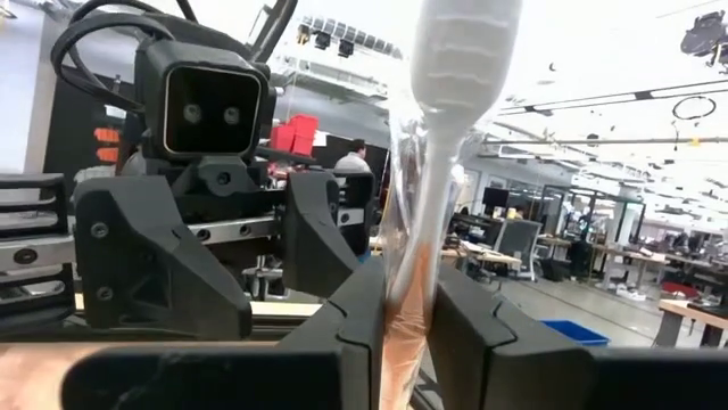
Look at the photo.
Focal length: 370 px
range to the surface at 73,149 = 335 cm
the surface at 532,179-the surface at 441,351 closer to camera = The surface at 441,351
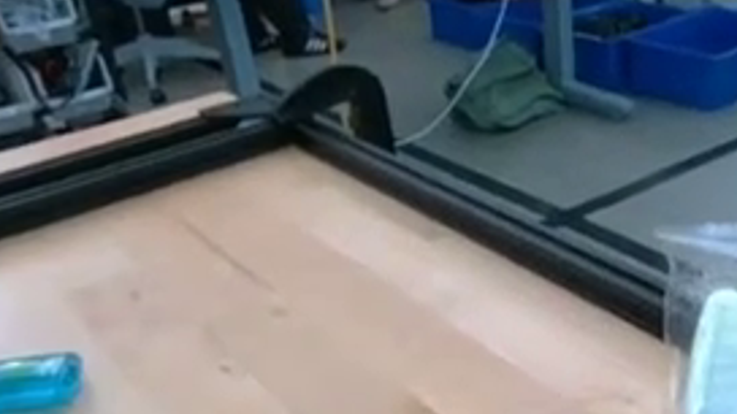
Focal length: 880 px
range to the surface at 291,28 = 380 cm
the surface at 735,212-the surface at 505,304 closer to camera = The surface at 505,304
